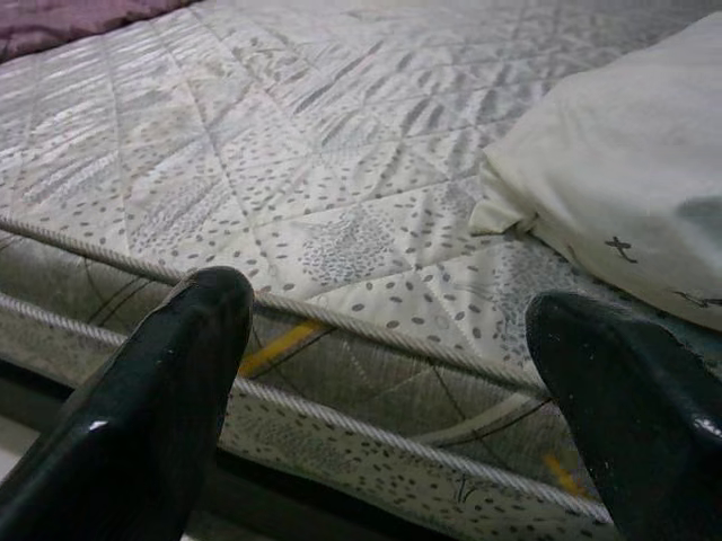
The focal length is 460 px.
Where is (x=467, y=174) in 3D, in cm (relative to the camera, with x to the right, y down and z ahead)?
(10.4, -9.4, 45.0)

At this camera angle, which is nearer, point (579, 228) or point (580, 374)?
point (580, 374)

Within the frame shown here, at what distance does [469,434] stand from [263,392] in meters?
0.15

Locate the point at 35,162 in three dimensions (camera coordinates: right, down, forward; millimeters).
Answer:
(-339, -112, 476)

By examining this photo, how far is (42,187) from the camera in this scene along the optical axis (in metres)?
0.44

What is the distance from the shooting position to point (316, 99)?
590 mm

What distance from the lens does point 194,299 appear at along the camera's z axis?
0.08 m

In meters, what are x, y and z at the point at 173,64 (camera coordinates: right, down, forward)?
(-0.294, -0.320, 0.712)

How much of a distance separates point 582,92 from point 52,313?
461 millimetres

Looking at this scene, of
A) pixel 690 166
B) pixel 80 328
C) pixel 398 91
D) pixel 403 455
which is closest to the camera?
pixel 690 166

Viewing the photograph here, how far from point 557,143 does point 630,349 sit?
28.6 cm

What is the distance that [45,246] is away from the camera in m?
0.38

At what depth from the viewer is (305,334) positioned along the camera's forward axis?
0.32 metres

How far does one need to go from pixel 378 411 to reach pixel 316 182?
0.23 meters

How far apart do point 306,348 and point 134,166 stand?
0.957 ft

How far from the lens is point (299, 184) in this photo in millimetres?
435

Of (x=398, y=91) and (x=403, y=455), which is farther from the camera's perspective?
(x=398, y=91)

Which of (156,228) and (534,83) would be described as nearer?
(156,228)

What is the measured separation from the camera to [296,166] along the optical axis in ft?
1.51

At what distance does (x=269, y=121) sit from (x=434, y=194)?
0.24 meters

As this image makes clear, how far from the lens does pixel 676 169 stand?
0.26m

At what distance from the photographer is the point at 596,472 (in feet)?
0.26

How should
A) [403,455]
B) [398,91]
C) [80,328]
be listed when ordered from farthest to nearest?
[398,91]
[80,328]
[403,455]
